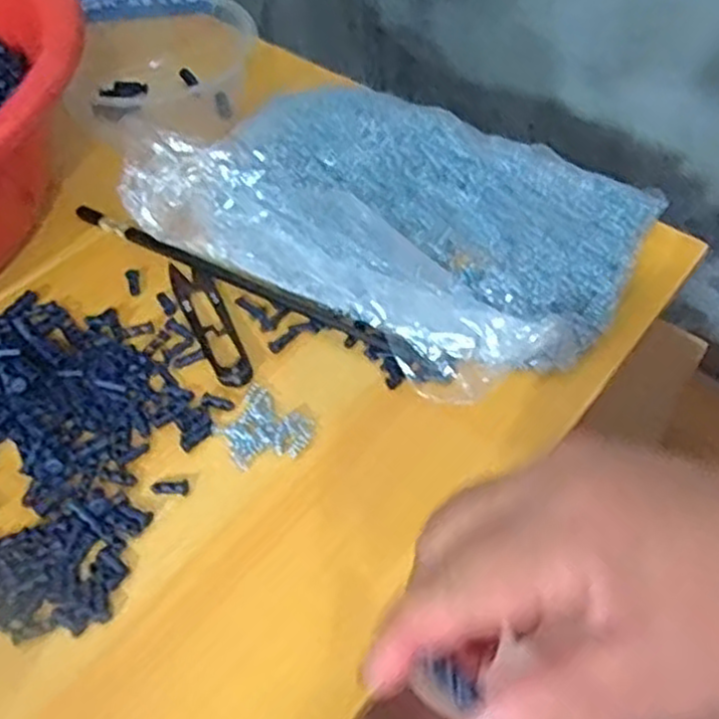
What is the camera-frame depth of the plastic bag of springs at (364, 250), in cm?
43.8
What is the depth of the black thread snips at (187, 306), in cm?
41.1
